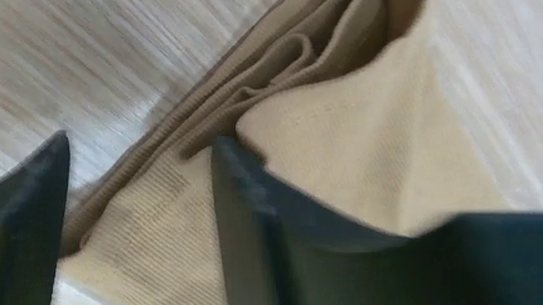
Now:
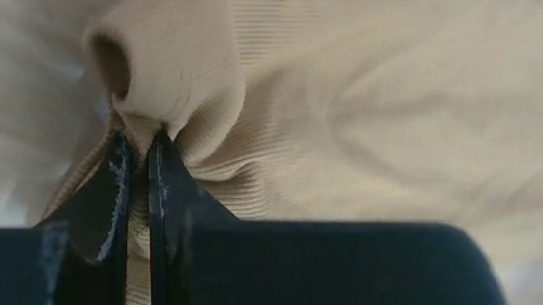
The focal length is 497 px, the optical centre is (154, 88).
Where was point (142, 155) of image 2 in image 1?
on the gripper
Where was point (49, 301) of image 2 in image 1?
on the gripper
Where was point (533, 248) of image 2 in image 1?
out of view
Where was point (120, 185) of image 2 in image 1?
on the gripper
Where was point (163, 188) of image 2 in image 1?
on the gripper
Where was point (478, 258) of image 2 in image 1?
on the gripper
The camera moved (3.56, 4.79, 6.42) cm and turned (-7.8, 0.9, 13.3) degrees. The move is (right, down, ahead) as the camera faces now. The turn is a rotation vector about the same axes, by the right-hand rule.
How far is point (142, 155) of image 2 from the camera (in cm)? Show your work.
Same point in image 1: it moves with the camera, so can't triangulate
Depth by eye ≈ 13.4 cm
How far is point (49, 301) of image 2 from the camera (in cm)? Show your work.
Same point in image 1: it moves with the camera, so can't triangulate
Depth by eye ≈ 3.4 cm
